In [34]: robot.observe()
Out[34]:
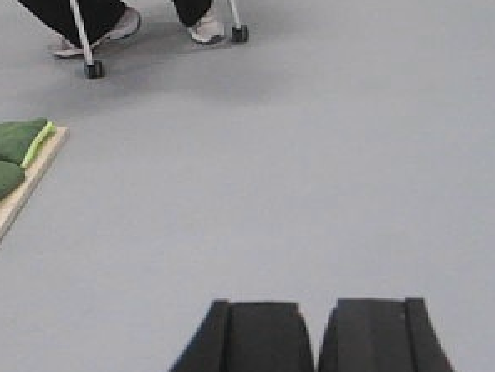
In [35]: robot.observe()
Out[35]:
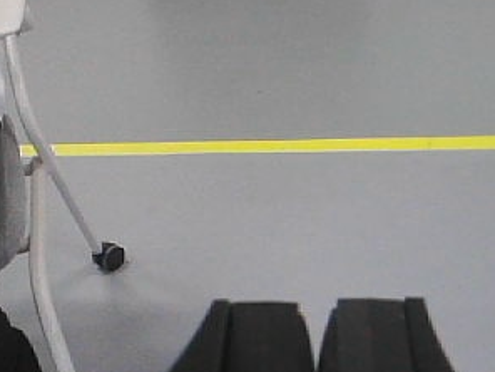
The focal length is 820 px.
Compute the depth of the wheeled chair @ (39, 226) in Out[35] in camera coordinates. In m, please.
roughly 1.15 m
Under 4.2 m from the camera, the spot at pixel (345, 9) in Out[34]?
yes
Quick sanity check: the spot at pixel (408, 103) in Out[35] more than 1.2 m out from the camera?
yes
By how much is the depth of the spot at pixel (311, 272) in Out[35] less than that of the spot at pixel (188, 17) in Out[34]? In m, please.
0.90 m
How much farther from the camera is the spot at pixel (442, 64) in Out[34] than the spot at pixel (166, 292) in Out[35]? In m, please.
0.58 m
